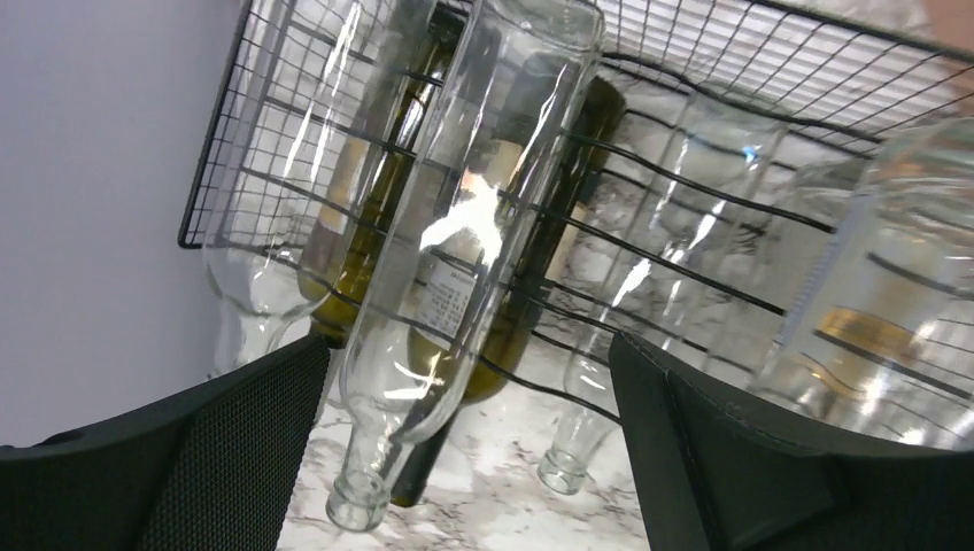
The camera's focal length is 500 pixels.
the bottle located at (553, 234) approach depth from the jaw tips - 0.123 m
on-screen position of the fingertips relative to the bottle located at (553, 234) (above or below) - Below
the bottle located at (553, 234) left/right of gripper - Right
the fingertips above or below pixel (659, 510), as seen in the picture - Above
